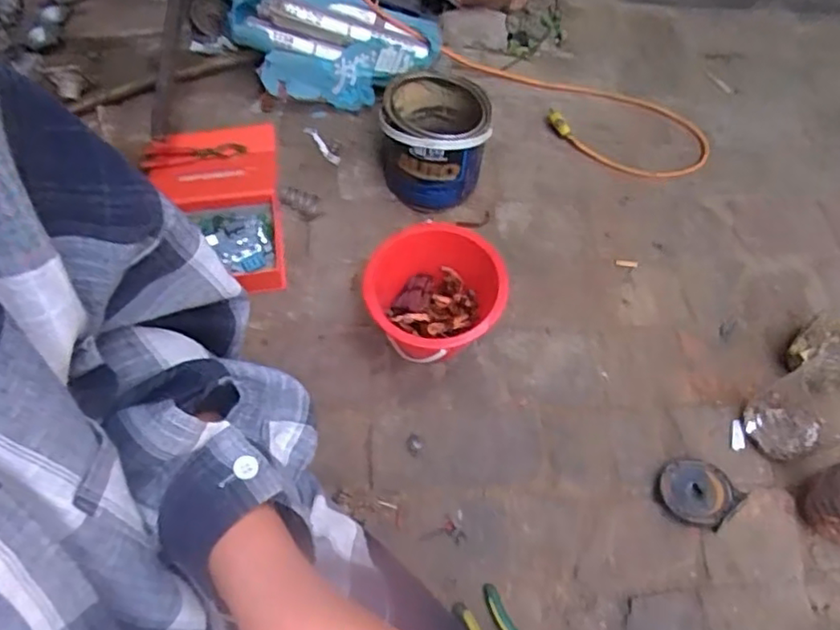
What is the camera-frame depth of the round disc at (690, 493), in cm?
78.6
